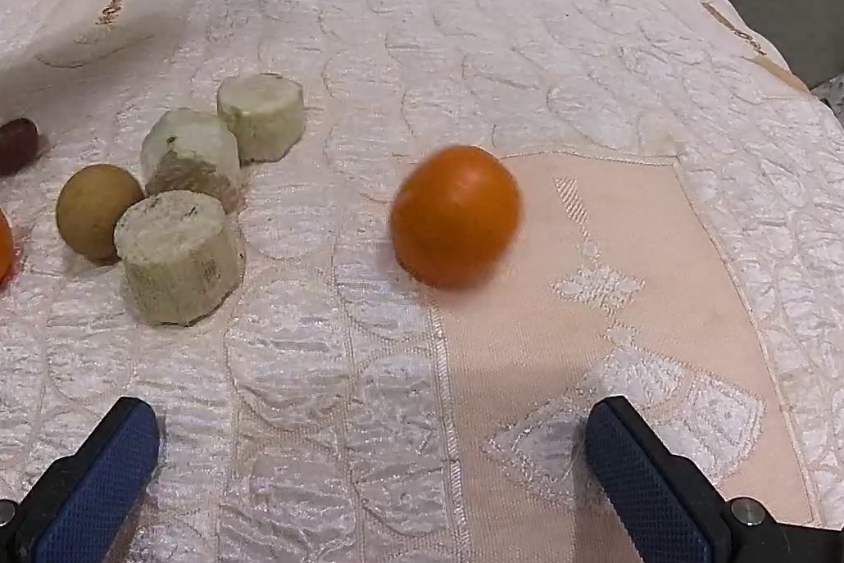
how wide is the small orange fruit at (x=454, y=216), more than 6.1 cm?
a) Yes
b) No
b

